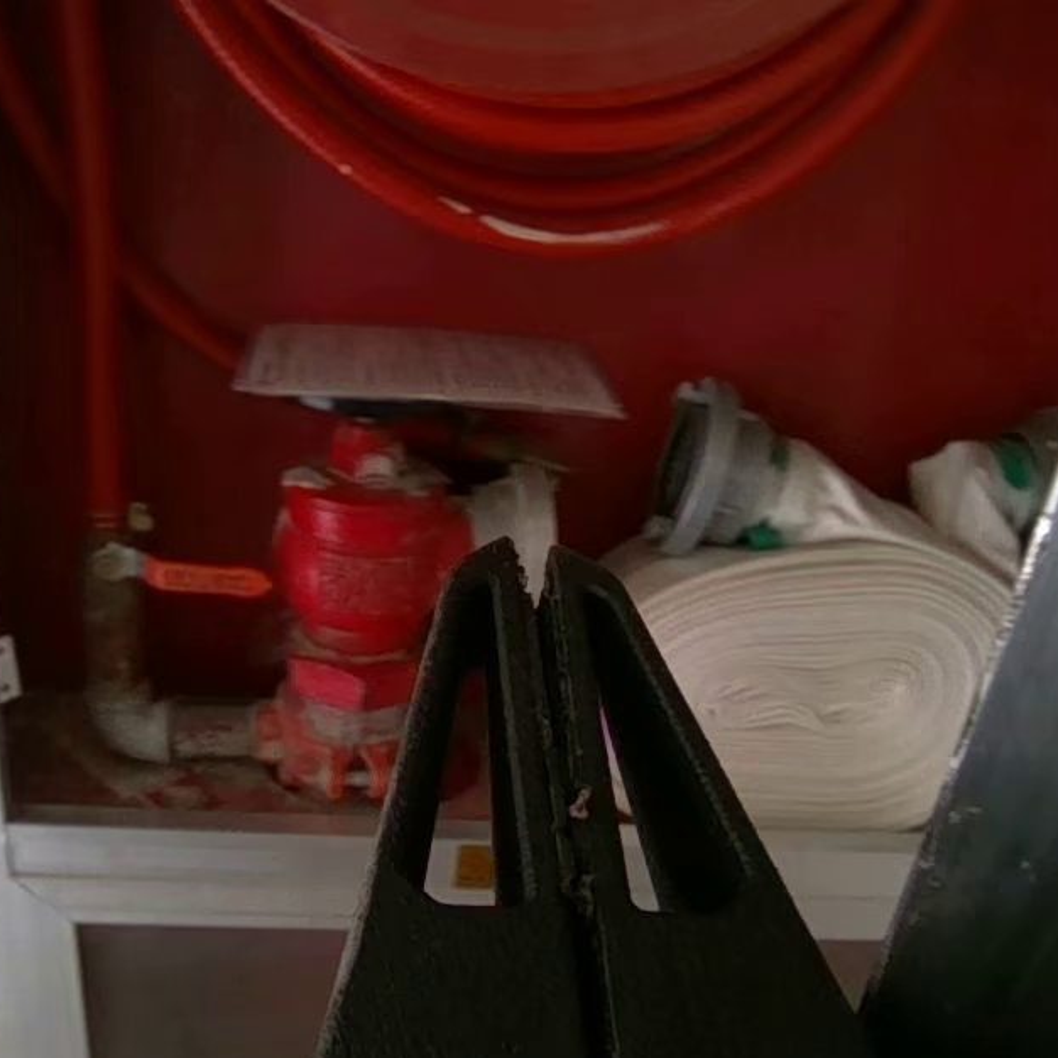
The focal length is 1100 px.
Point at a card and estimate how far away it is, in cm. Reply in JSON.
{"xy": [428, 369], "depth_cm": 54.7}
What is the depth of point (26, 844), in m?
0.609
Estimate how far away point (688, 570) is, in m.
0.610
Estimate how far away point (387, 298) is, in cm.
63.5
